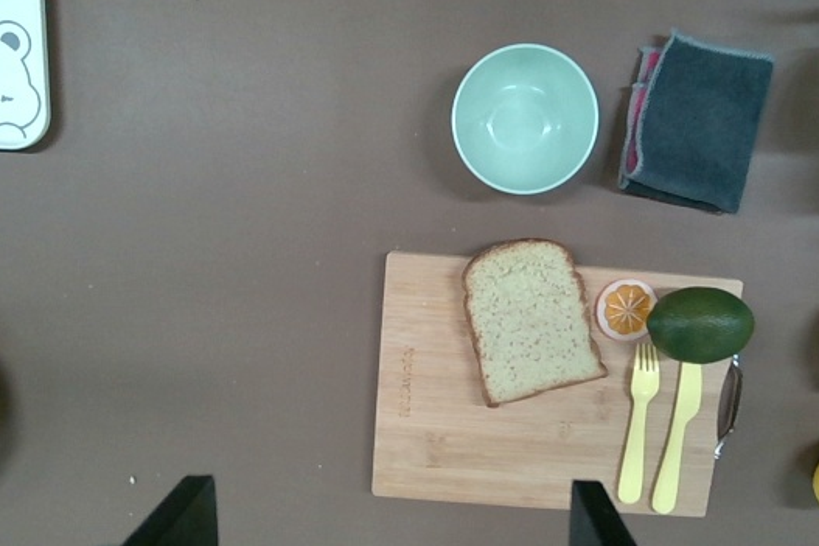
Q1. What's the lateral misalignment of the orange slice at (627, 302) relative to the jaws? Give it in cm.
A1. 18.7 centimetres to the right, approximately.

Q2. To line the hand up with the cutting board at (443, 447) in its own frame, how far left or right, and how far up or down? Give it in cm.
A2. Move 1.9 centimetres to the right and 15.3 centimetres down.

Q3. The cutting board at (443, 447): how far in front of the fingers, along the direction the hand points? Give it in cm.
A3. I'd say 39.9 centimetres.

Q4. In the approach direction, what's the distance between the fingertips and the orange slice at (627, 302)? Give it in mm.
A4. I'd say 386 millimetres.

